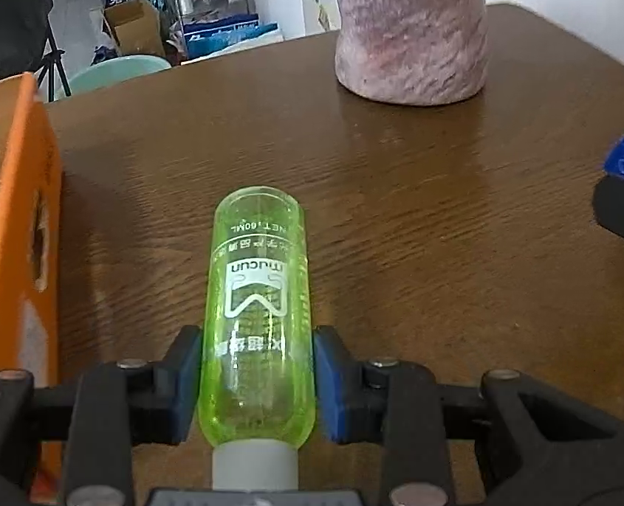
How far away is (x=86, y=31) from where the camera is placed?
8.224ft

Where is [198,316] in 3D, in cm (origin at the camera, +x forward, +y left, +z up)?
(23.3, 4.8, -2.7)

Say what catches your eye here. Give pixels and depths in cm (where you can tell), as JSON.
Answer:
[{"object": "green transparent bottle", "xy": [258, 310]}, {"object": "brown wooden tabletop", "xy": [447, 184], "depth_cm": 28.7}, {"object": "orange cardboard box", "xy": [18, 243], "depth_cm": 18.7}]

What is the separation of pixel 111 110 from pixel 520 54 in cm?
31.4

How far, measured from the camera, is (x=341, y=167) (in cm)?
30.3

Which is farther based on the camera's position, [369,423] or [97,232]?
[97,232]

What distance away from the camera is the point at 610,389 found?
0.631 ft

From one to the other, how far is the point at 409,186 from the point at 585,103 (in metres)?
0.160

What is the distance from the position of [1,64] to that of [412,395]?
1.495m

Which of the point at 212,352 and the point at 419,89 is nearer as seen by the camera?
the point at 212,352

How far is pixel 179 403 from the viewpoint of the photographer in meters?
0.101

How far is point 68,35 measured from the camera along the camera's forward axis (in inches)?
98.15

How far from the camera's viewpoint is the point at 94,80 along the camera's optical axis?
166.7cm

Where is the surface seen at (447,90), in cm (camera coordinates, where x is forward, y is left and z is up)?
(33.1, -8.7, 10.1)

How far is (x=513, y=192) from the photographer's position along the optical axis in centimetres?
27.9

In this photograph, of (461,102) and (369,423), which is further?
(461,102)

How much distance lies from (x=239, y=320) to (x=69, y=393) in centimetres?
5.5

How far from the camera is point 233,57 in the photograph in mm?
414
